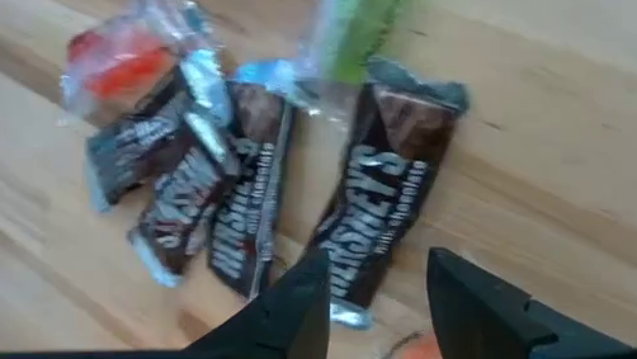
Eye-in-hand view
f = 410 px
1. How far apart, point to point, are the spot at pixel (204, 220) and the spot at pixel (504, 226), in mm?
102
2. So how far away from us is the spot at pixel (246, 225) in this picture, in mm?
144
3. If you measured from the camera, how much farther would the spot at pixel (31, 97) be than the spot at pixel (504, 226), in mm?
92
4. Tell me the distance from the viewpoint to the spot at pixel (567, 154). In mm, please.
105
